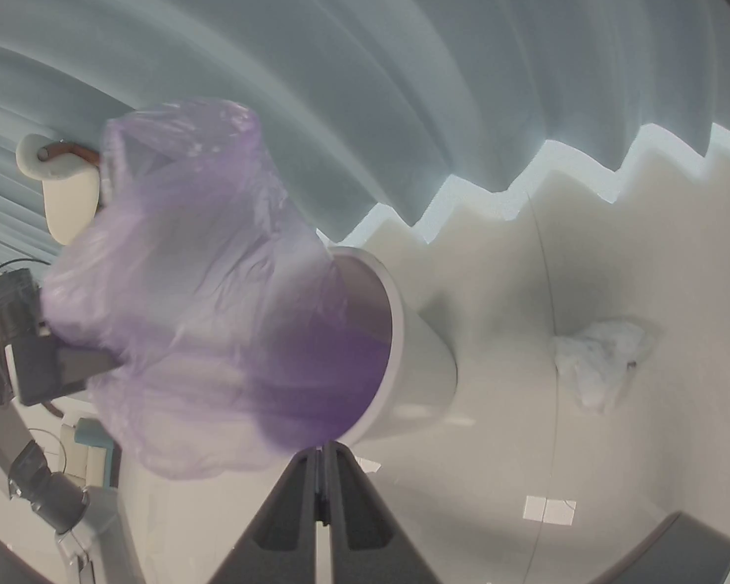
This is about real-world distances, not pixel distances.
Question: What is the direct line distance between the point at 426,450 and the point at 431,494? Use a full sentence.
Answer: The 3D distance between the point at 426,450 and the point at 431,494 comes to 0.068 metres.

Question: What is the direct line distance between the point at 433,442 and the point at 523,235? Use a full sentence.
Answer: The 3D distance between the point at 433,442 and the point at 523,235 comes to 0.366 metres.

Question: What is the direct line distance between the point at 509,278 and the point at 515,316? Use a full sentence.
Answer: The 3D distance between the point at 509,278 and the point at 515,316 comes to 0.063 metres.

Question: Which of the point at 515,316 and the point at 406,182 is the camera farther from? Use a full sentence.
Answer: From the camera's viewpoint, the farther of the point at 515,316 and the point at 406,182 is the point at 406,182.

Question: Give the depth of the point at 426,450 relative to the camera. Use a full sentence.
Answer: The point at 426,450 is at a depth of 0.354 metres.

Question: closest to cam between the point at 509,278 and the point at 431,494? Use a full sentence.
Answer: For the point at 509,278 versus the point at 431,494, closer to the camera is the point at 431,494.

